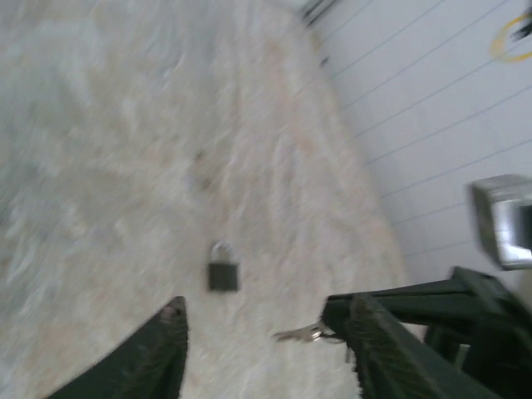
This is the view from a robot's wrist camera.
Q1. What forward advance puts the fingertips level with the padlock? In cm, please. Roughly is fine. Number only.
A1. 18

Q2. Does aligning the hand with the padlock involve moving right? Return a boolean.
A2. False

